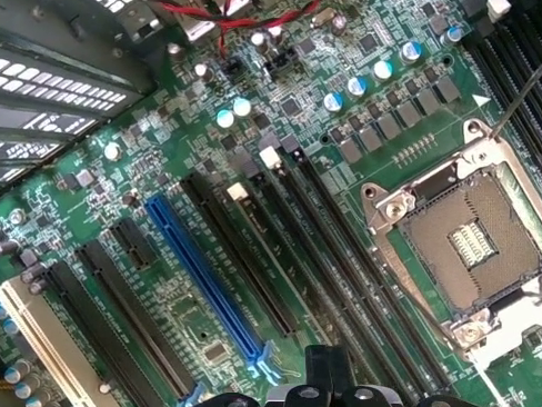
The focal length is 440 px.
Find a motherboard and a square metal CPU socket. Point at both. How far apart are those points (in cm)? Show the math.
Motherboard: pixel (312, 187), depth ~ 20.3 cm
Square metal CPU socket: pixel (473, 244), depth ~ 21.0 cm
Gap across the image ~ 8.2 cm
Depth gap = 21.0 - 20.3 = 0.7 cm
Total distance = sqrt(gap across the image**2 + depth gap**2) = sqrt(8.2**2 + 0.7**2) = 8.2 cm
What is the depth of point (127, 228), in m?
0.205
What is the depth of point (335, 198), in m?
0.211
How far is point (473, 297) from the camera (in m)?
0.210
